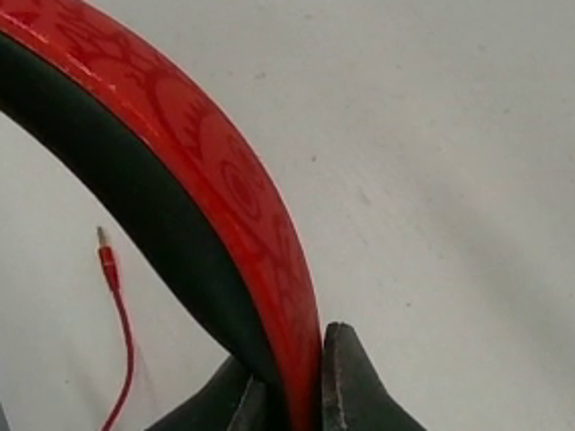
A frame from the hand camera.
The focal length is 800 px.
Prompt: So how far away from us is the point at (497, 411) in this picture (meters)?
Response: Roughly 0.326 m from the viewpoint.

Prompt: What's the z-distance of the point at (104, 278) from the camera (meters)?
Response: Looks like 0.421 m.

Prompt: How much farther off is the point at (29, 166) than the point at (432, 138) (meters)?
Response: Estimated 0.077 m.

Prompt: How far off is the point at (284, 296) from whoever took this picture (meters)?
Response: Maybe 0.112 m.

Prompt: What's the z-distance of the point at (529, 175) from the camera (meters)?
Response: Depth: 0.371 m.

